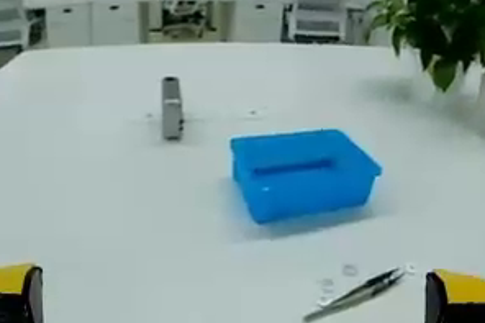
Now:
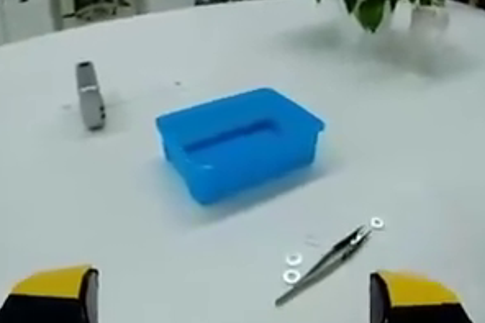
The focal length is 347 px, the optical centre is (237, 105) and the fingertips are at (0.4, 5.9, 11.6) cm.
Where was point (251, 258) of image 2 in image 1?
[290, 279]
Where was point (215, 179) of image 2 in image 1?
[274, 203]
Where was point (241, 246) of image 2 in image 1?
[284, 266]
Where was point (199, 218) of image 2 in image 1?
[252, 237]
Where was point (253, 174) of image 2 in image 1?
[309, 205]
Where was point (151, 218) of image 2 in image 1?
[208, 227]
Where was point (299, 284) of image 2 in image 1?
[329, 307]
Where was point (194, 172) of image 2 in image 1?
[256, 194]
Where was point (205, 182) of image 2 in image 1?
[265, 205]
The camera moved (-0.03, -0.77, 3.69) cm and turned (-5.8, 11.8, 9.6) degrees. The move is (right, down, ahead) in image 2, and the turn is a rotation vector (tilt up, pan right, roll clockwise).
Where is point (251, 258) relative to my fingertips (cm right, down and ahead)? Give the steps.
In image 1: (290, 279)
Lens distortion: too large to triangulate
Depth ≈ 29.4 cm
Right of the camera ≈ 1.3 cm
Down from the camera ≈ 13.9 cm
Offset = (right, down, depth) − fingertips = (1.3, 13.9, 29.4) − (0.4, 5.9, 11.6) = (0.9, 8.0, 17.8) cm
Between the fingers? no
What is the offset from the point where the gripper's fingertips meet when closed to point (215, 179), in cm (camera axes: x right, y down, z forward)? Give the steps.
In image 1: (274, 203)
Lens distortion: too large to triangulate
Depth ≈ 34.2 cm
Right of the camera = (x − centre x) × depth / focal length = (215 − 237) × 34.2 / 347 = -2.2 cm
Down from the camera = (y − centre y) × depth / focal length = (179 − 105) × 34.2 / 347 = 7.3 cm
Offset = (right, down, depth) − fingertips = (-2.2, 7.3, 34.2) − (0.4, 5.9, 11.6) = (-2.6, 1.4, 22.6) cm
Between the fingers? no
